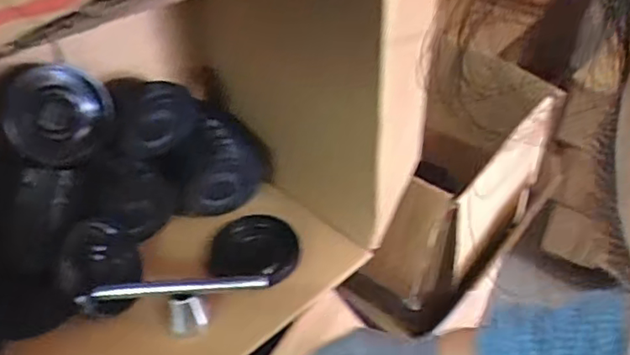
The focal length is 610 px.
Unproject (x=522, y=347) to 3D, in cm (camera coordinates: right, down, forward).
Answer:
(17.9, 14.6, 52.2)

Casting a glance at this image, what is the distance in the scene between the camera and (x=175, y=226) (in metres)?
0.887

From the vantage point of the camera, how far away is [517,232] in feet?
4.133

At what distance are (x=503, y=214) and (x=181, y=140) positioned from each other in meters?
0.759

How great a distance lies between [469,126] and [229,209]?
906 millimetres

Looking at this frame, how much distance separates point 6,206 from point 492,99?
4.123 ft

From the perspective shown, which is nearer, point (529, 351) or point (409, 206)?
point (529, 351)

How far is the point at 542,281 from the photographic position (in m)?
1.809

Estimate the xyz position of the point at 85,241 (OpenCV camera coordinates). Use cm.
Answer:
(-28.9, 8.0, 76.5)

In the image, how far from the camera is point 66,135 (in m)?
0.768

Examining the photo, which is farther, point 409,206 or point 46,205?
point 409,206

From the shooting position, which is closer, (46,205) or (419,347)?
(419,347)

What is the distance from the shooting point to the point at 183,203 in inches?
34.90

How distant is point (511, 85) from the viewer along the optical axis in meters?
1.618

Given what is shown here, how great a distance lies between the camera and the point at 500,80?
1.582 metres

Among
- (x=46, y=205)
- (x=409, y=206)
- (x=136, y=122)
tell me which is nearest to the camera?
(x=46, y=205)

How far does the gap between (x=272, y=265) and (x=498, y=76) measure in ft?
3.263

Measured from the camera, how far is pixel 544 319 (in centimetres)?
52.9

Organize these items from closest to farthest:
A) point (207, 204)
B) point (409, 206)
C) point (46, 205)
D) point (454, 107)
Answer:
point (46, 205), point (207, 204), point (409, 206), point (454, 107)

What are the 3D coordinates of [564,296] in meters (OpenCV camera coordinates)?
(0.738, 0.351, 1.795)

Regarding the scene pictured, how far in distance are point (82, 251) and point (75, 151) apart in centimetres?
12.8

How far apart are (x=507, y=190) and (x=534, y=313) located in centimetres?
77.6

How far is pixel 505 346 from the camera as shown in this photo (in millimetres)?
530
